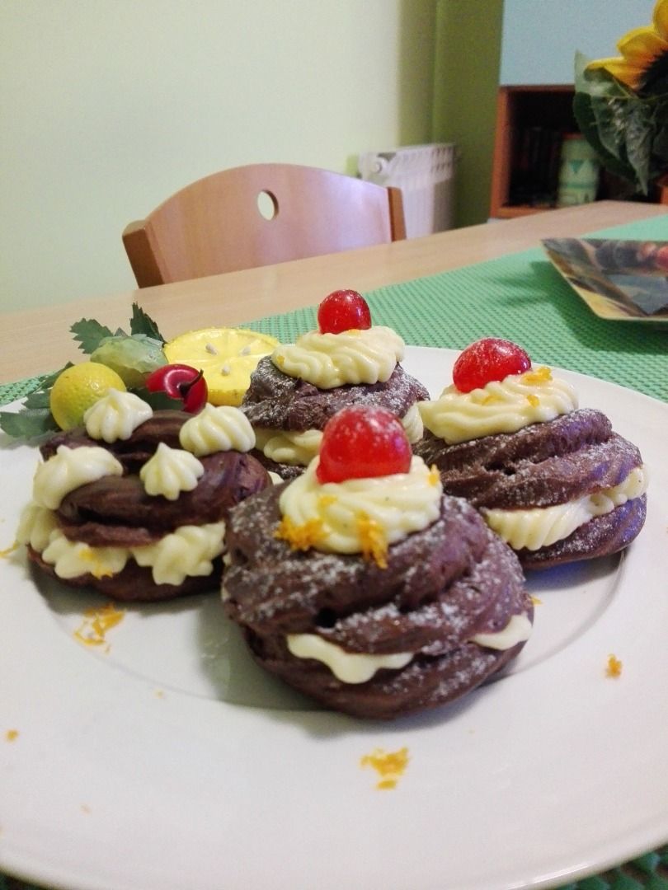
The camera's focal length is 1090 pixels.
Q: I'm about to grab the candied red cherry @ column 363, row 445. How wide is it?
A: 2.2cm
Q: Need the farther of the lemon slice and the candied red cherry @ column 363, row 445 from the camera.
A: the lemon slice
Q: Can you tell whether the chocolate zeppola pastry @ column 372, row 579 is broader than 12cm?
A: no
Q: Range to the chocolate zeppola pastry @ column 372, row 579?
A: 26.4cm
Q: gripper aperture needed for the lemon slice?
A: 4.5cm
